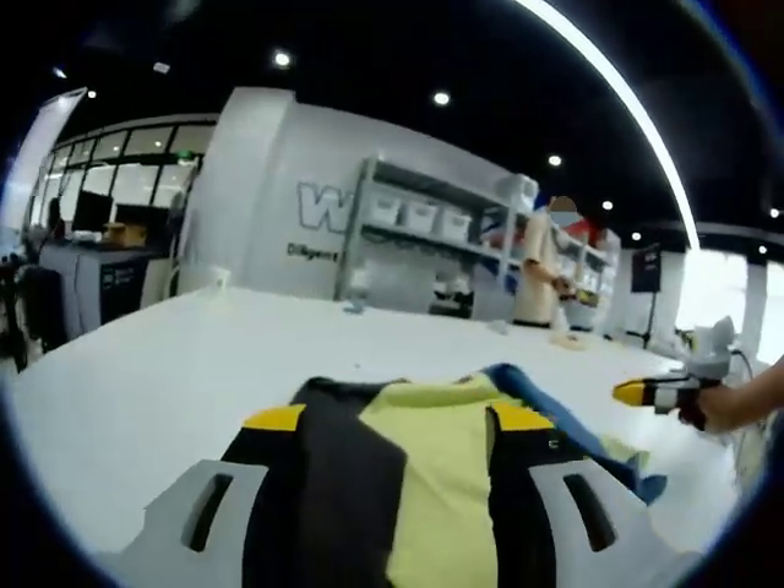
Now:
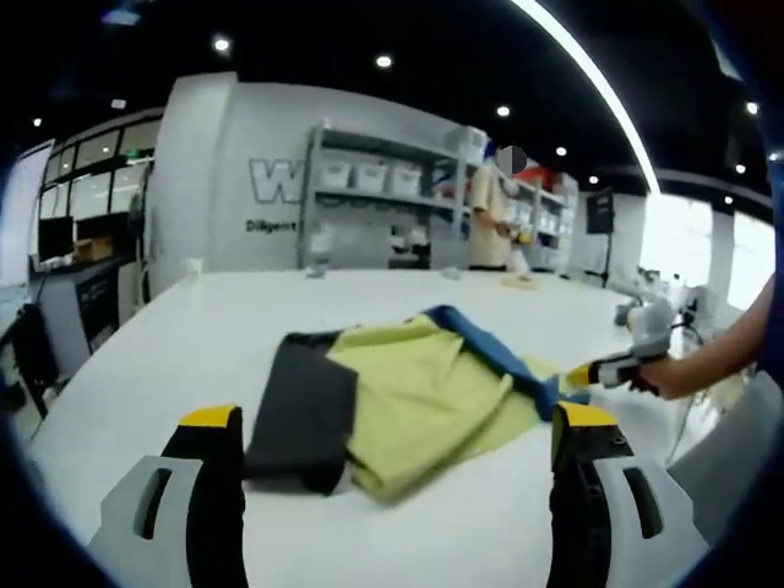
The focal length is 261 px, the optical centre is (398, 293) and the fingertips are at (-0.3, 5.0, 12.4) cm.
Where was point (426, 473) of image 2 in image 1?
out of view
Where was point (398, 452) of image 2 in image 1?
[452, 570]
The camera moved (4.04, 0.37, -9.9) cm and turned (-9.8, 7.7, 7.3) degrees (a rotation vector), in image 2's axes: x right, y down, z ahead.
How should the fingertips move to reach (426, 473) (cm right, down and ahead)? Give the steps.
In image 1: out of view, so can't triangulate
Depth ≈ 19.0 cm
Right of the camera ≈ 2.5 cm
Down from the camera ≈ 15.8 cm
From the fingertips = (right, down, depth) − fingertips = (2.5, 15.8, 19.0) − (-0.3, 5.0, 12.4) = (2.8, 10.8, 6.6) cm
Between the fingers? no
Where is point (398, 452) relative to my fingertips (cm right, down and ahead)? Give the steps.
In image 1: (452, 570)
Lens distortion: too large to triangulate
Depth ≈ 20.4 cm
Right of the camera ≈ 0.1 cm
Down from the camera ≈ 14.3 cm
From the fingertips = (right, down, depth) − fingertips = (0.1, 14.3, 20.4) − (-0.3, 5.0, 12.4) = (0.4, 9.3, 8.0) cm
Between the fingers? no
